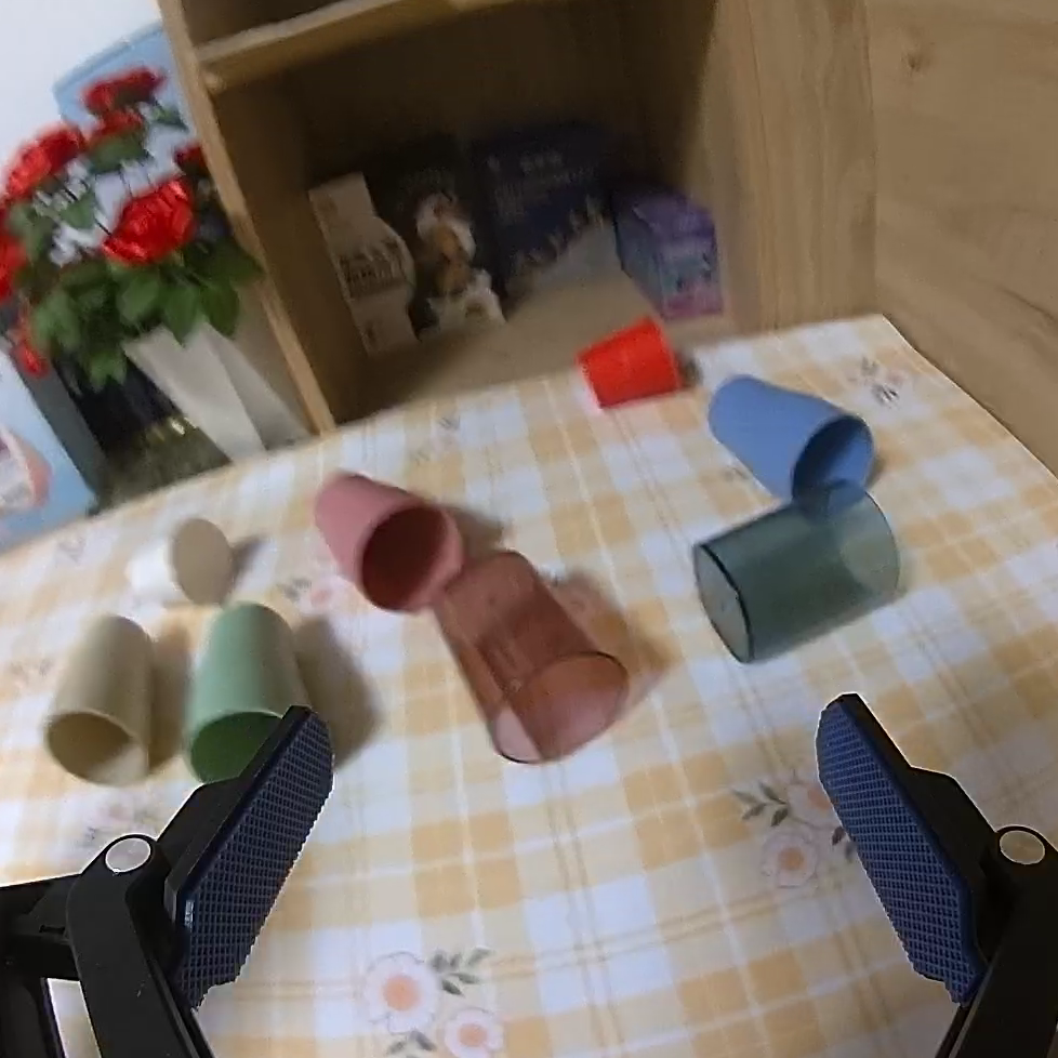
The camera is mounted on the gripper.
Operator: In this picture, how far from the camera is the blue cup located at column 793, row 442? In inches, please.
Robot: 14.6 in
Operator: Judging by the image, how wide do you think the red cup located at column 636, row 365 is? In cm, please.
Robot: 6.9 cm
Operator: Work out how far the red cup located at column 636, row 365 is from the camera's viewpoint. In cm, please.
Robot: 50.7 cm
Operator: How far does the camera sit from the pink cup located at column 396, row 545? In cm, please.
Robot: 42.9 cm
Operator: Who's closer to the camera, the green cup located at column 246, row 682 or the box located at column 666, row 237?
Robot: the green cup
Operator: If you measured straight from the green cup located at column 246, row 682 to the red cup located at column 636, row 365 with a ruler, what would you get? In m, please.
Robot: 0.360 m
